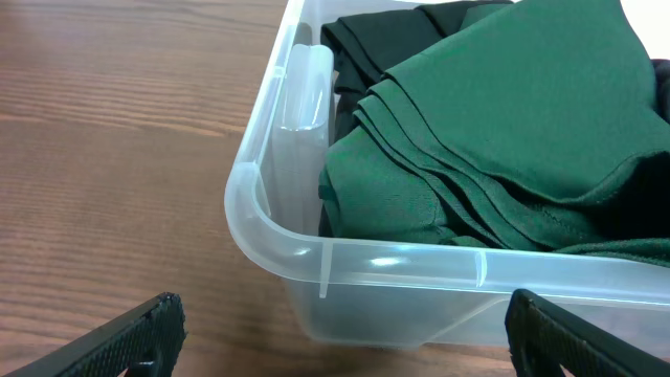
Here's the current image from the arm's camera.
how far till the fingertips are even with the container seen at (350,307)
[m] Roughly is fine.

0.04 metres forward.

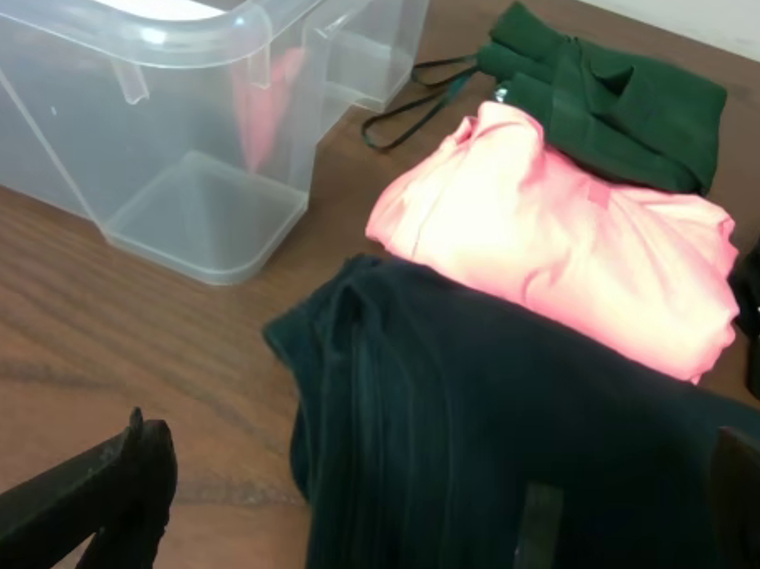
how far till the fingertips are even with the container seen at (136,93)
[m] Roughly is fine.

0.11 metres forward.

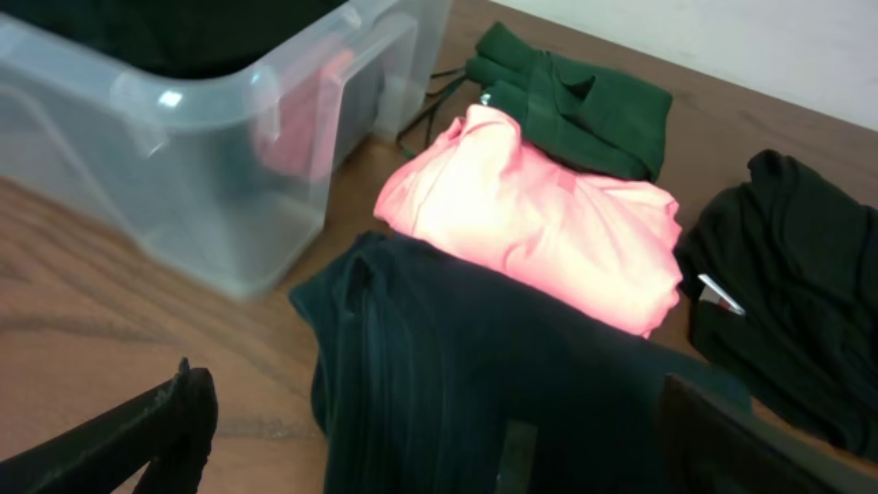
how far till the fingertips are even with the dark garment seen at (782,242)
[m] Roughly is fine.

0.17 metres forward.

